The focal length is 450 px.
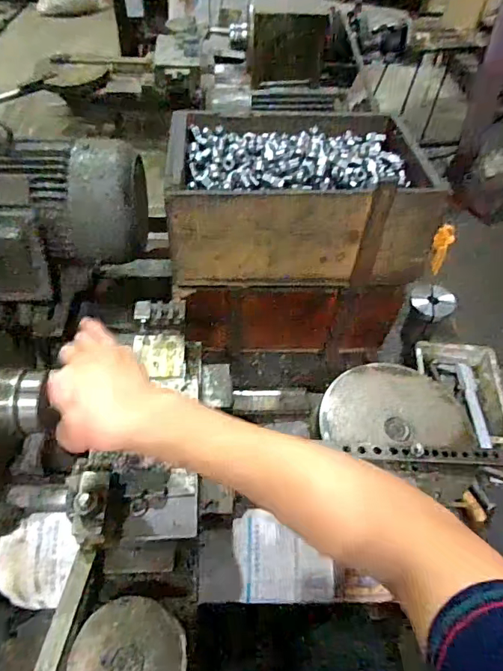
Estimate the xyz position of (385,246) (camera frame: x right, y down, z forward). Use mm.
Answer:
(179, -120, 615)

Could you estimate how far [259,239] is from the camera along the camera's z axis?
60.1 cm

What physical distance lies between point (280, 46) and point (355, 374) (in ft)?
3.11

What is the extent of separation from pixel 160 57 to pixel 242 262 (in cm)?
83.8

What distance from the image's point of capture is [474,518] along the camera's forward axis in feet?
2.07

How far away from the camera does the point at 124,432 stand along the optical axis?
343mm

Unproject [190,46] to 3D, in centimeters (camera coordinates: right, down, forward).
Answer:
(-15.2, -72.0, 110.8)

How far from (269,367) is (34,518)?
0.41 m

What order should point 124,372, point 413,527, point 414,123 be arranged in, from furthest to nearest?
1. point 414,123
2. point 124,372
3. point 413,527

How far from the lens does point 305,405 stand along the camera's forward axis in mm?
611

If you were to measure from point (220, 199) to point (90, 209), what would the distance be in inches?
9.53

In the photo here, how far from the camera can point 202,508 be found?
1.596 feet

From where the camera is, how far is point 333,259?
24.74 inches

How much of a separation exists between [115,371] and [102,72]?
3.815 ft

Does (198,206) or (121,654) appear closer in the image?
(121,654)

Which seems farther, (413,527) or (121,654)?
(121,654)

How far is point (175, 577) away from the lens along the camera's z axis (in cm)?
44.1

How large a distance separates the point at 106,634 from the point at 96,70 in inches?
51.14

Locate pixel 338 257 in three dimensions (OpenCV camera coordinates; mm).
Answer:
(119, -108, 626)

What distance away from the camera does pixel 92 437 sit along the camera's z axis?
0.34 m

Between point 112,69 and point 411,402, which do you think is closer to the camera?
point 411,402

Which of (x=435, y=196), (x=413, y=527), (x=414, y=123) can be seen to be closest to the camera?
(x=413, y=527)

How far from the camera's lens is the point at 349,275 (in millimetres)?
645
